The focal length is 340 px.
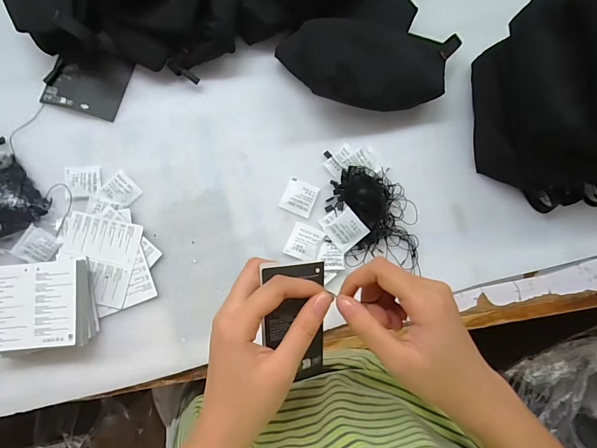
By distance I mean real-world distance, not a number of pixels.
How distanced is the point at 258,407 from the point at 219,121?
1.144 ft

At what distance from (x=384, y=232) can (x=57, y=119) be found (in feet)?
1.46

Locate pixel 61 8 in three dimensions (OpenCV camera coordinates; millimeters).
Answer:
(-273, -248, 394)

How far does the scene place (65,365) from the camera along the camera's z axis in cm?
39.4

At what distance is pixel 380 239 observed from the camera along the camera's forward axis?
16.66 inches

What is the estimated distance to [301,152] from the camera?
44.3 centimetres

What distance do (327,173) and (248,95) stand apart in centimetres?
14.9

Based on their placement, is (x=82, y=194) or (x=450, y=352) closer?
(x=450, y=352)

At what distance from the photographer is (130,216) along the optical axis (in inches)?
16.49

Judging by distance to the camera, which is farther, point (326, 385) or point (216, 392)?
point (326, 385)

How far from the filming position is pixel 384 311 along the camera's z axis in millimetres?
263

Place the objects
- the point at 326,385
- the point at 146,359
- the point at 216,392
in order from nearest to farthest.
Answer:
1. the point at 216,392
2. the point at 326,385
3. the point at 146,359

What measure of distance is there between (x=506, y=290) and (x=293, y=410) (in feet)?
1.00

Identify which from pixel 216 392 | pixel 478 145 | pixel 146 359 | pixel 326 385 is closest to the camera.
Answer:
pixel 216 392

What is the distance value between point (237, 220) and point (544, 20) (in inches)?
15.95

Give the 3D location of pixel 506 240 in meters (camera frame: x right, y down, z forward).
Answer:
(0.265, 0.021, 0.437)

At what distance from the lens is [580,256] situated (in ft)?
1.43

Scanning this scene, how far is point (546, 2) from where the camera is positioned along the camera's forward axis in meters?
0.37

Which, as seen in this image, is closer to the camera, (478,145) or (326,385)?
(326,385)

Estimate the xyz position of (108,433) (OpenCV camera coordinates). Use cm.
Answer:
(-30.9, 34.0, 55.5)

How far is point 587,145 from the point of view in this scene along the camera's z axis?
1.197 feet

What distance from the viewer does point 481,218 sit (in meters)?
0.44

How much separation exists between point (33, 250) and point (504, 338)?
69.4cm
